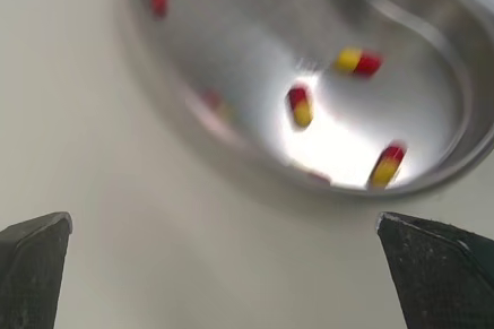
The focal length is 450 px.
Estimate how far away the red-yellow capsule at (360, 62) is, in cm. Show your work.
Physical size ≈ 1.8 cm
Edges: (338, 57), (379, 67)
Size in the image = √((379 - 338)² + (67 - 57)²) = 42 px
Distance from the camera = focal length × physical size / size in the image = 450 × 1.8 / 42 = 19.3 cm
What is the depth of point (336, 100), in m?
0.196
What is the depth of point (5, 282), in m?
0.065
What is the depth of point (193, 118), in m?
0.181
